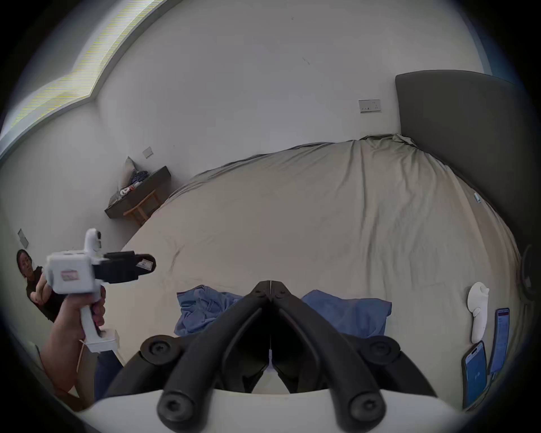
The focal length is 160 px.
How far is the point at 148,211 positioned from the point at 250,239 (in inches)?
54.62

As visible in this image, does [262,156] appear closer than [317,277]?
No

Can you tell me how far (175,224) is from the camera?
0.762 metres

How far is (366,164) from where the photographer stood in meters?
0.667

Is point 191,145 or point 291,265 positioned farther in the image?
point 191,145

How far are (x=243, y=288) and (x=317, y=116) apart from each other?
1185 millimetres

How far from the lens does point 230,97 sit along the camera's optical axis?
986 millimetres

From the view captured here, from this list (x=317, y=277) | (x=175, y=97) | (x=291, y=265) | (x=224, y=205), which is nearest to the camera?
(x=317, y=277)

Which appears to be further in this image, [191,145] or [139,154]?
[139,154]

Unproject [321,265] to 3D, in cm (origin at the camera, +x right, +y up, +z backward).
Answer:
(12.2, -11.5, -35.8)

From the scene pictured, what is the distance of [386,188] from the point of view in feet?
1.617

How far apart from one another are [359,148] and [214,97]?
1140 mm

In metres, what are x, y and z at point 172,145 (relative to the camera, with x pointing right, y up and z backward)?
(-0.985, 0.713, -1.312)

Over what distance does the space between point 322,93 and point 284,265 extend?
1.157 metres

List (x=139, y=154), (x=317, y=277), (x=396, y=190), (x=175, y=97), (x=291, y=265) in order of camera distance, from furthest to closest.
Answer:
1. (x=139, y=154)
2. (x=175, y=97)
3. (x=396, y=190)
4. (x=291, y=265)
5. (x=317, y=277)

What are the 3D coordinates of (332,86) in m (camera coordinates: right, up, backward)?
(0.435, 0.917, -0.827)

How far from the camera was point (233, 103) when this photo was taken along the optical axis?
102.0cm

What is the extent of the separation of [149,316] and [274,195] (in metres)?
0.660

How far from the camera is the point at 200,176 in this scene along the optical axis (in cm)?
136.6

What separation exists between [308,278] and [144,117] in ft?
6.525

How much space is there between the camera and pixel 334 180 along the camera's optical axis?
2.086 feet

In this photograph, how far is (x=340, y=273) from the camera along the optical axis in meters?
0.325

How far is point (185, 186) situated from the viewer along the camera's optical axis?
50.72 inches
